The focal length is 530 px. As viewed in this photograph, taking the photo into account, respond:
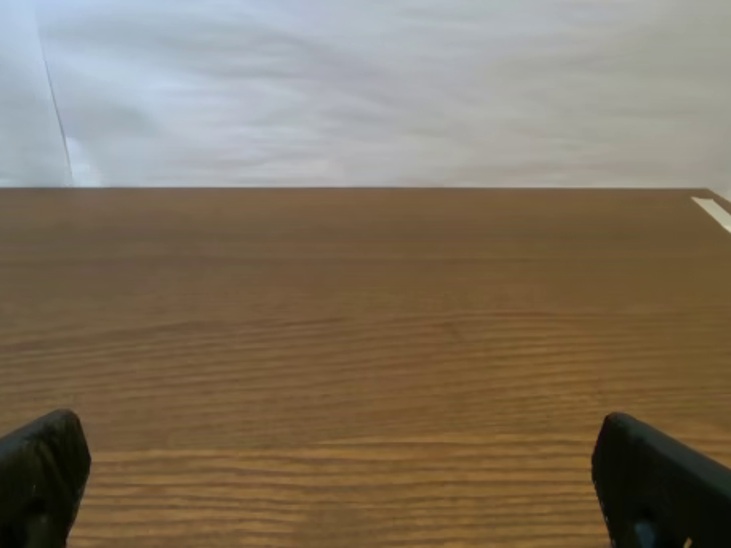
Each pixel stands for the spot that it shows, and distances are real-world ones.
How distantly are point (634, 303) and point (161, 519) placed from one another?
414mm

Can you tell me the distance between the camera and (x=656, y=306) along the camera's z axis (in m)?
0.471

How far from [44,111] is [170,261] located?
0.248 metres

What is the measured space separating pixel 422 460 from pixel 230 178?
1.417 ft

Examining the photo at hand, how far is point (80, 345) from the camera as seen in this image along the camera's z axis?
371mm

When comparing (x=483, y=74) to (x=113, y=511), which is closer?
(x=113, y=511)

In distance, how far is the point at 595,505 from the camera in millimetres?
293

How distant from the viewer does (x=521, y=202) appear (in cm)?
64.4

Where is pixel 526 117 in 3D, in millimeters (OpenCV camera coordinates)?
(192, -187, 637)

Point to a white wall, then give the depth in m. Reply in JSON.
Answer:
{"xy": [342, 80], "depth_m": 0.580}

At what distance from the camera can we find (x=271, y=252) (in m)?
0.502

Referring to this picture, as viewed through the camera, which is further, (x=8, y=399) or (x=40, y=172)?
(x=40, y=172)

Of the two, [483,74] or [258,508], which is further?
[483,74]

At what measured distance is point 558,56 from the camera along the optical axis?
23.71 inches

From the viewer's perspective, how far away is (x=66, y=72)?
0.532m

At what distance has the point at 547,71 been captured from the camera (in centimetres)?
60.9

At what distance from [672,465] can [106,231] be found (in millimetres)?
539

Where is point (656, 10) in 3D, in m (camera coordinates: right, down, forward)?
(0.319, -0.290, 0.591)
